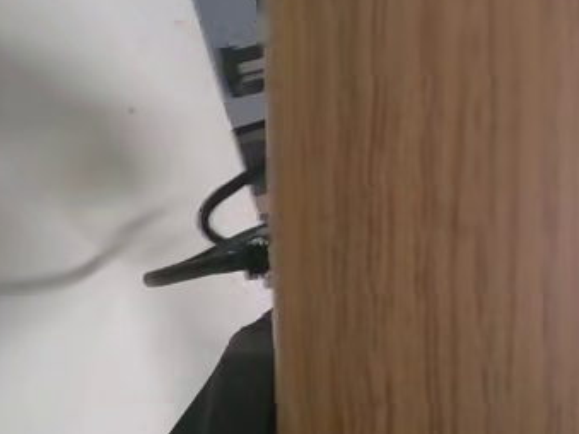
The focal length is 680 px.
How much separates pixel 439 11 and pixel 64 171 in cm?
27.7

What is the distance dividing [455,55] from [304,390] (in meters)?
0.031

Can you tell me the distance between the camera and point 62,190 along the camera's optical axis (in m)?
0.304

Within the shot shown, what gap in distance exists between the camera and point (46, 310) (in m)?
0.261

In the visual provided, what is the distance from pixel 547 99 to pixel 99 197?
299mm

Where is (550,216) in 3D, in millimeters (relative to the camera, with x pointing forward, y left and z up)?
(55, -22, 0)

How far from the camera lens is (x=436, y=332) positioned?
0.181 feet

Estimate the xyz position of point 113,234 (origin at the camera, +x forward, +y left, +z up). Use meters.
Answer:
(0.332, 0.084, -0.009)

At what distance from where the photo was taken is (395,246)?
0.184ft

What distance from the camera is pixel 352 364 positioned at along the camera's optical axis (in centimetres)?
5.6

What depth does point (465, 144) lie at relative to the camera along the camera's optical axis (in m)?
0.056

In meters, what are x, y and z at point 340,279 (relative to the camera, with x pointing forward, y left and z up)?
(0.057, -0.004, -0.005)

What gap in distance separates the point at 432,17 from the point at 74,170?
11.26 inches

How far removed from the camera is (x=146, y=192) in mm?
385

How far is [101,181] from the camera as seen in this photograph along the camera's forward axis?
1.118 ft

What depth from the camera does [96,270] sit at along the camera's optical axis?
30.5 centimetres
